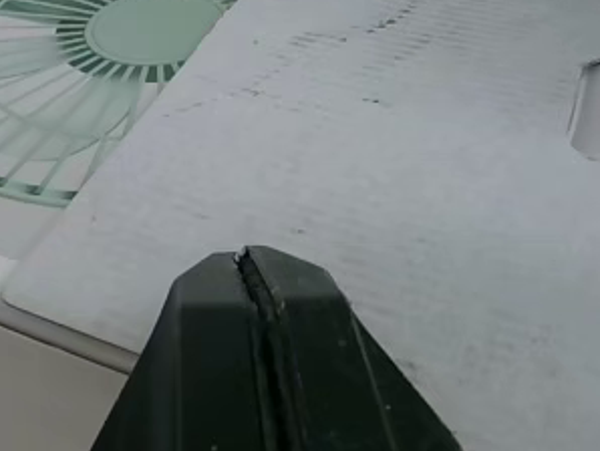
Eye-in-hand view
The photo places the point at (11, 160) at a depth of 12.8 cm.
The photo places the point at (97, 53) at a depth of 15.4 cm.
The photo places the point at (466, 67) at a depth of 14.8 cm.
The photo places the point at (172, 23) at a depth of 16.3 cm.
The photo places the point at (478, 218) at a depth of 11.8 cm.
